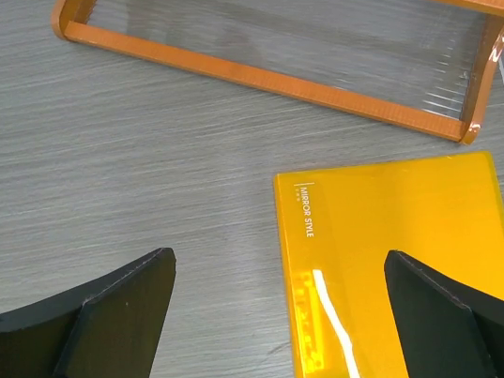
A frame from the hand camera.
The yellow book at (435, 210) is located 11 inches from the end effector's fingertips.
